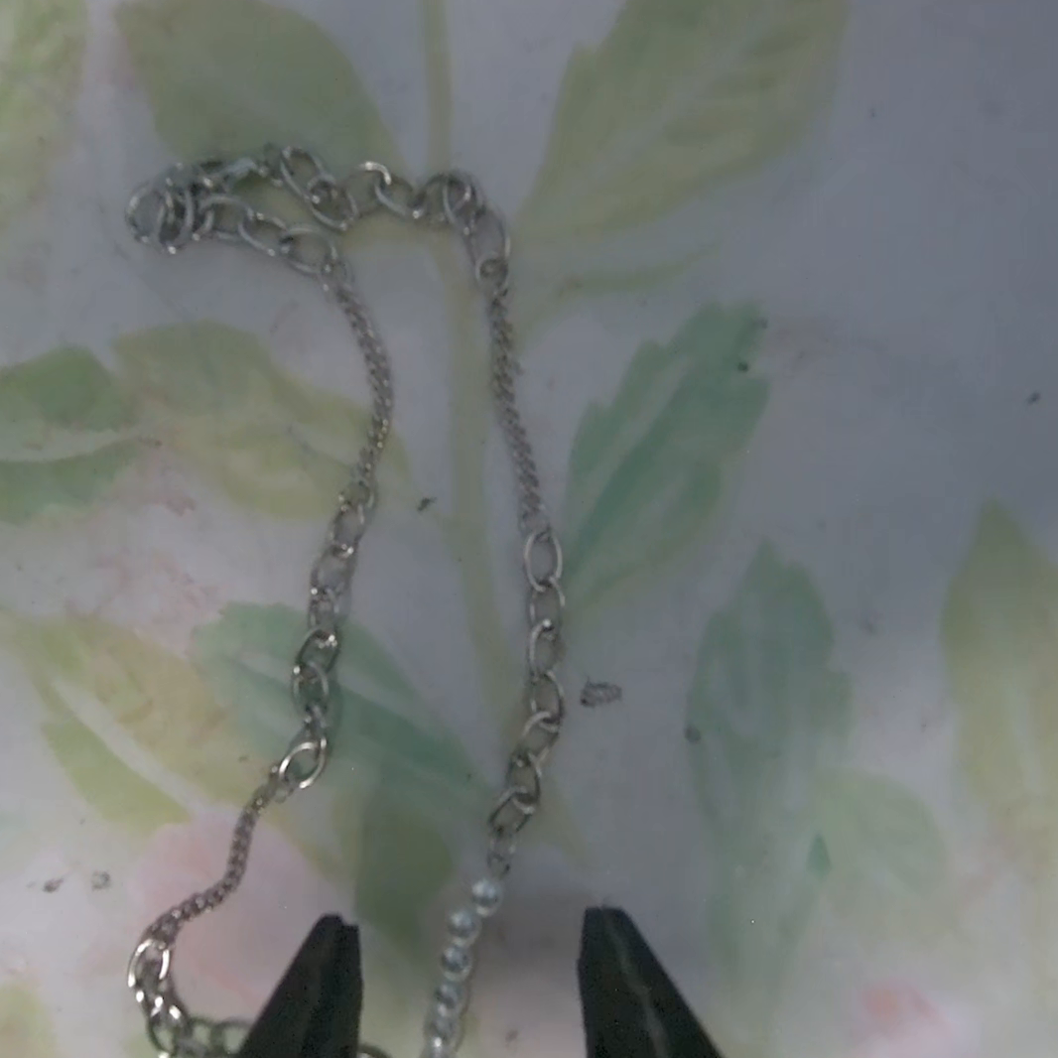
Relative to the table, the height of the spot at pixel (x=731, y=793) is 0.0 in.
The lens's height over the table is 3.7 in.
